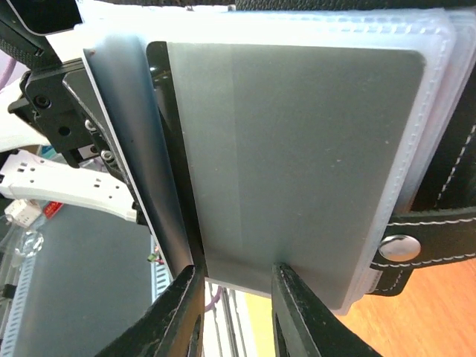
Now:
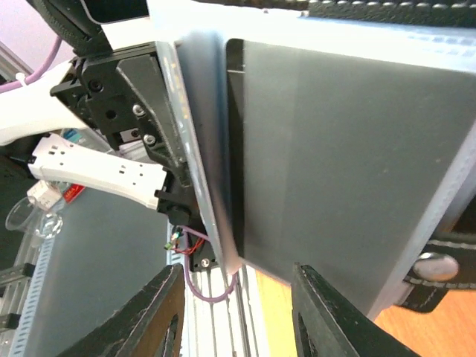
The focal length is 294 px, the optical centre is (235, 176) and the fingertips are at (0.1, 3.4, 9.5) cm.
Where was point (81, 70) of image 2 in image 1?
[24, 85]
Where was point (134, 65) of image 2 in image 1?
[81, 78]
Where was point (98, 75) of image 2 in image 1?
[44, 90]
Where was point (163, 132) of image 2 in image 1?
[112, 147]
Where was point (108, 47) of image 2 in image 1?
[57, 60]
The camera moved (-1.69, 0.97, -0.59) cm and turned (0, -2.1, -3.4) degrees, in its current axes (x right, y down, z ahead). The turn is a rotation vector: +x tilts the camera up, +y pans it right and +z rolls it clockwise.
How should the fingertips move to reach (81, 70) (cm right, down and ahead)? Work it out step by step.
Match in image 1: (24, 85)
Lens distortion: small
With the camera's turn undone = (24, 85) rotated by (0, 2.1, 3.4) degrees = (45, 76)
Disparity in x = 45 - 81 = -36 px
Pixels from centre = 45 - 235 = -190 px
Depth = (focal length * move right - pixels from centre * move ahead) / disparity = (294 * (-1.69) - (-190) * (-0.59)) / (-36) = (-496.86 - 112.1) / (-36) = -608.96 / (-36) = 16.9 cm
Right of the camera ~ -9.0 cm
Down from the camera ~ -6.2 cm
Offset = (right, down, depth) - fingertips = (-9.0, -6.2, 16.9) - (0.1, 3.4, 9.5) = (-9.1, -9.6, 7.4) cm
Between the fingers? no
